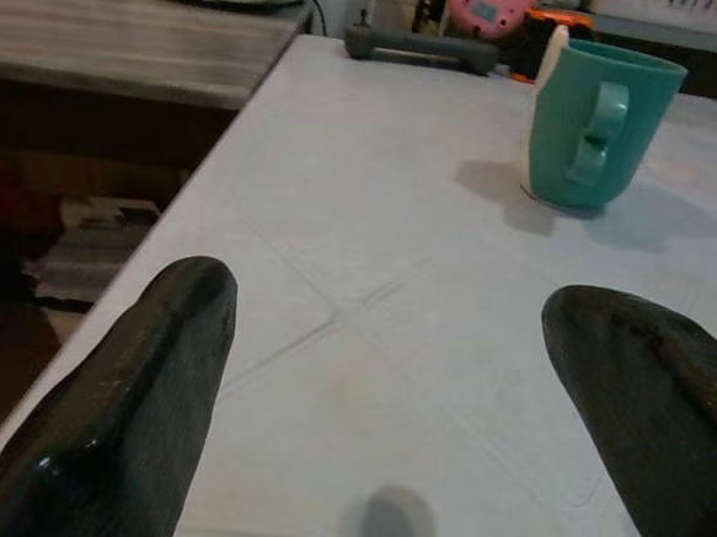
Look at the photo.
Operator: Figure out whether the surface at (x=513, y=30) or the mug @ (x=592, y=125) is nearer the camera. Tell me briefly.
Robot: The mug @ (x=592, y=125), it seems.
Operator: Estimate the real-world distance between the surface at (x=251, y=391) and the mug @ (x=592, y=125). Answer in a sentence.
Robot: The distance is about 8.6 inches.
Operator: What is the depth value of the surface at (x=511, y=302)? Answer in a sentence.
Robot: It's roughly 9.1 inches from the lens.
